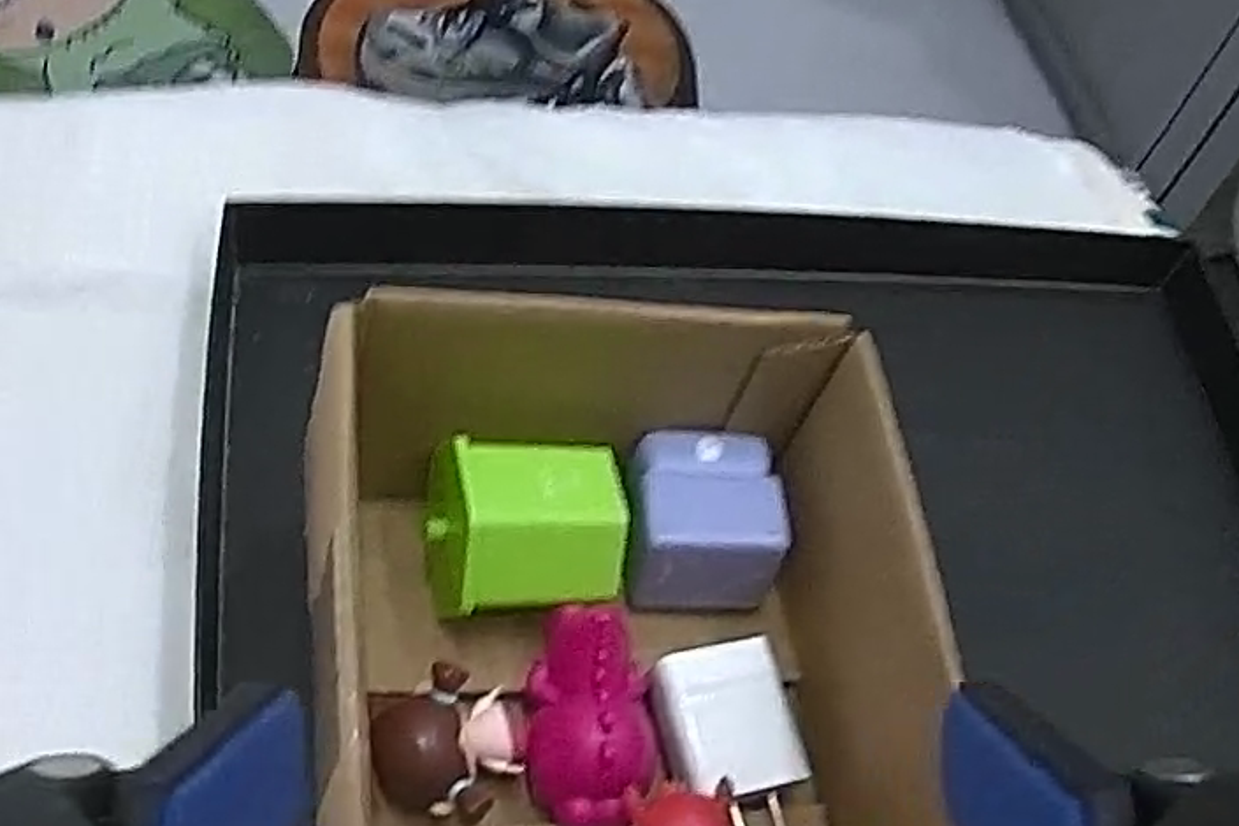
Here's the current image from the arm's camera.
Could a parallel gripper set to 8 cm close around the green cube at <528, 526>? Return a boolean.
True

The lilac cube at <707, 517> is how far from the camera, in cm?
40.0 cm

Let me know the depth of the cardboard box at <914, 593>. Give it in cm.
34.9 cm

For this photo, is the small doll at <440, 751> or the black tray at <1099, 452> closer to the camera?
The small doll

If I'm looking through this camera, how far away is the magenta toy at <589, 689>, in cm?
37.4 cm

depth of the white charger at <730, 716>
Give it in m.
0.383 m

